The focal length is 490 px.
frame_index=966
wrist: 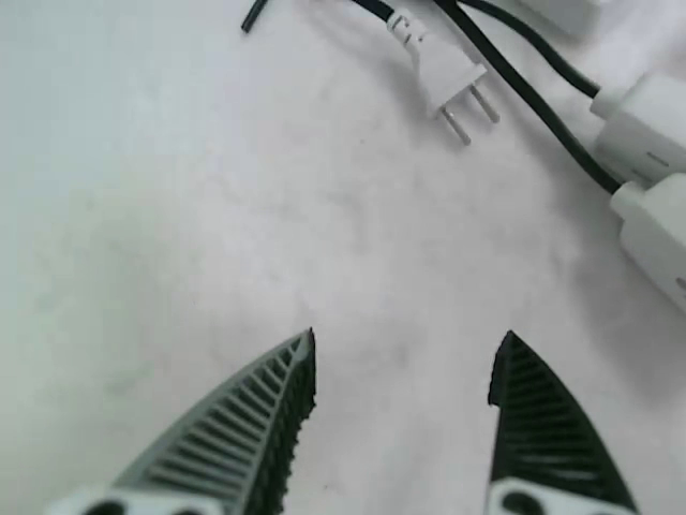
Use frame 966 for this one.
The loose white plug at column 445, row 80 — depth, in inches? 7in
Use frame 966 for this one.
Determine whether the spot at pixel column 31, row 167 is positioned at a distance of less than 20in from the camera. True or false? true
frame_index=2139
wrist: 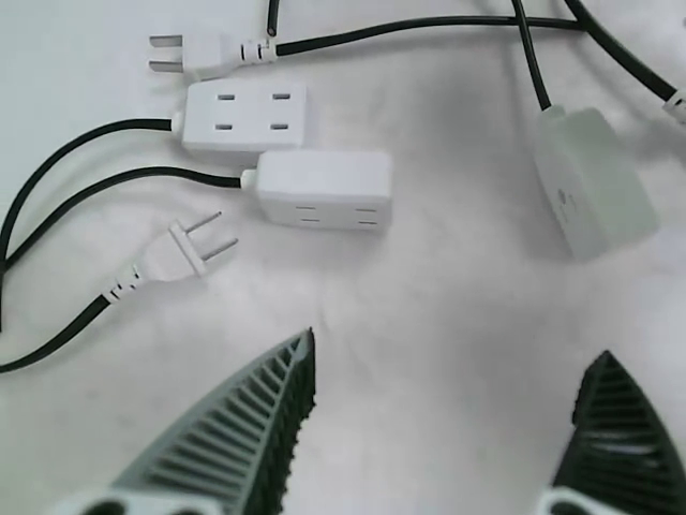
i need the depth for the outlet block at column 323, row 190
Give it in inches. 6in
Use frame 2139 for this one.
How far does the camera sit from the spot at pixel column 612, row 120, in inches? 7in
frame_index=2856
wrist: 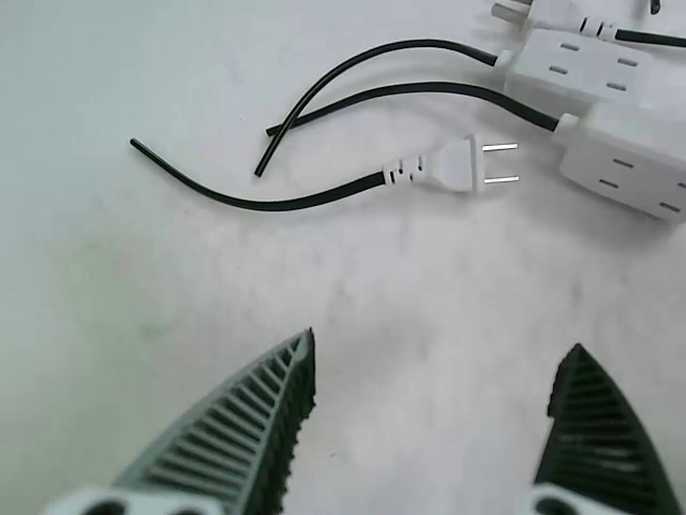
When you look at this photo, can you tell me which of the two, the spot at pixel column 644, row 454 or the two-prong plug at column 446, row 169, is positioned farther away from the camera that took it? the two-prong plug at column 446, row 169
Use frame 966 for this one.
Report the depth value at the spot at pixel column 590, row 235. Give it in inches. 6in
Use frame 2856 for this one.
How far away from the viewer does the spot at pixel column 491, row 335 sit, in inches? 6in
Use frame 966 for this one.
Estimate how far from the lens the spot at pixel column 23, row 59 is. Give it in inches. 8in
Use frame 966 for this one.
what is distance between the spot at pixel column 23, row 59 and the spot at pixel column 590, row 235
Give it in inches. 9in
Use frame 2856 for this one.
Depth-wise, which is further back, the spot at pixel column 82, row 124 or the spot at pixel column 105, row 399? the spot at pixel column 82, row 124
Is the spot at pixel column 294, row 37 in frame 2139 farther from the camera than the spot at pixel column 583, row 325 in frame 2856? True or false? true
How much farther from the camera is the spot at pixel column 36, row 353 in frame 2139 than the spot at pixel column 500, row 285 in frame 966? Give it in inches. 1in
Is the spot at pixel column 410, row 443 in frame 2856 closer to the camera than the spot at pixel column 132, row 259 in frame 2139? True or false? true
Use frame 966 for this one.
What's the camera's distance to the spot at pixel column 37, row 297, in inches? 7in
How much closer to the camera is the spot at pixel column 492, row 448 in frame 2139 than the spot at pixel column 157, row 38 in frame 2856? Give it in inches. 2in
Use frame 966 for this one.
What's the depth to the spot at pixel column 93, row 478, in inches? 7in
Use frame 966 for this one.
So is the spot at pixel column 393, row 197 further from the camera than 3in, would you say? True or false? true
